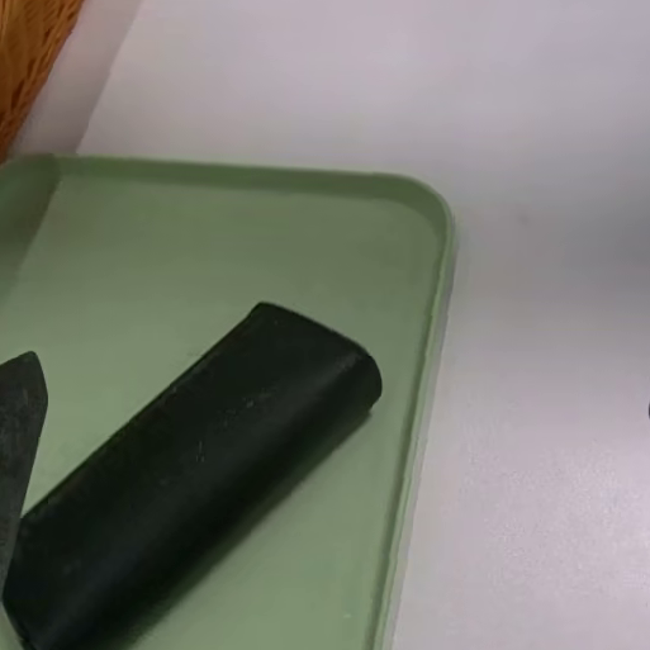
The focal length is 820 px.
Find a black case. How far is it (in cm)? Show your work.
Position in the image: (221, 442)
Edge pixels: (18, 633), (335, 333)
Apparent size = √((335 - 18)² + (633 - 333)²) = 436 px
Real size ≈ 17.3 cm
Distance = focal length · real size / apparent size = 820 · 17.3 / 436 = 32.5 cm
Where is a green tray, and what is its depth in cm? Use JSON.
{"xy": [114, 259], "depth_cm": 43.4}
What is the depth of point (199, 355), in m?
0.399
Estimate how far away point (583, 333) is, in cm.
37.1
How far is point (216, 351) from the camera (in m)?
0.361
